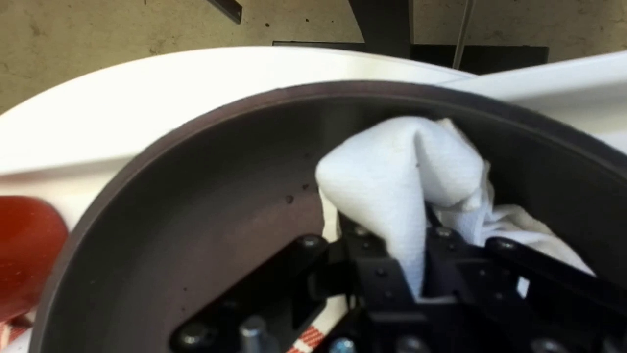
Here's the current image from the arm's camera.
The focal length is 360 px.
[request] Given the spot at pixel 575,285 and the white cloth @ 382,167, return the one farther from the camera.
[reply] the white cloth @ 382,167
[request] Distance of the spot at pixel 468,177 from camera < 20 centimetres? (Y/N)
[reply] Y
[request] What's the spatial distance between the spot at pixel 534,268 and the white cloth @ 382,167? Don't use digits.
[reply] five centimetres
